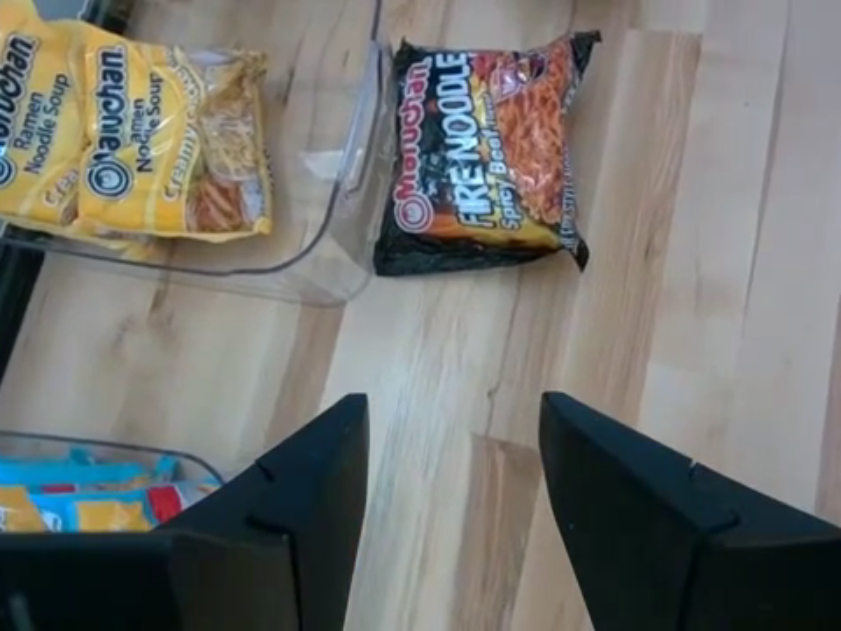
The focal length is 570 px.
Measure the gap from the fingertips to the yellow packet at <18, 181>. Write numbers in words.
thirty-four centimetres
